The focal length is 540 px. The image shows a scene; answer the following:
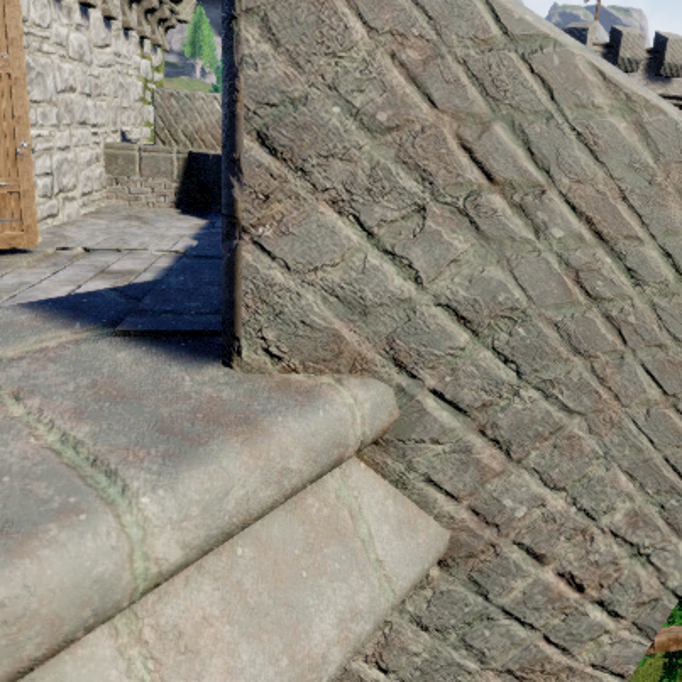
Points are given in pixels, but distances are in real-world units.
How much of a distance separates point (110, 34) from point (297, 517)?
10.6 meters

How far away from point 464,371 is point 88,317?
945 millimetres

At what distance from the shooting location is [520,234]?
3.59 ft

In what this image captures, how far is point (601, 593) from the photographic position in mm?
1470

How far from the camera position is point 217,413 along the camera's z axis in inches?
40.3

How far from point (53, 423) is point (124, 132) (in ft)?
35.5

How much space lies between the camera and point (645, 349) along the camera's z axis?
122 cm

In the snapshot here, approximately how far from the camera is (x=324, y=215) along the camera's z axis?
106 cm

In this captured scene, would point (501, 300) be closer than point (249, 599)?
No

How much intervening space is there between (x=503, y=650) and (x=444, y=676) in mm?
166

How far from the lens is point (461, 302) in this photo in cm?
114

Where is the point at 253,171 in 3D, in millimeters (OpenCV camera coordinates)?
(-164, -325, 1023)

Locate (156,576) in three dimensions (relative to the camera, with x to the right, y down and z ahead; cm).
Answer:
(-25, 32, 85)

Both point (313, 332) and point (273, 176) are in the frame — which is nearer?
point (273, 176)

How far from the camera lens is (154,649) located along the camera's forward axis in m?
0.91

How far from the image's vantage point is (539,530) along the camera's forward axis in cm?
138

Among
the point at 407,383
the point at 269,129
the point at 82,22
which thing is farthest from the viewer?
the point at 82,22

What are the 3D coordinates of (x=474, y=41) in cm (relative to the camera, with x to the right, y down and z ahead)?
(26, -58, 95)

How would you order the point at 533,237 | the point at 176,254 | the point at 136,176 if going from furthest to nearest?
the point at 136,176 → the point at 176,254 → the point at 533,237

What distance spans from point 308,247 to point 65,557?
612 millimetres

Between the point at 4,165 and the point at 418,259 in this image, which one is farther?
the point at 4,165

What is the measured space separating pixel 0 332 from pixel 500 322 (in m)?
1.12

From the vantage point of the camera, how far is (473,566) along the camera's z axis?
55.2 inches
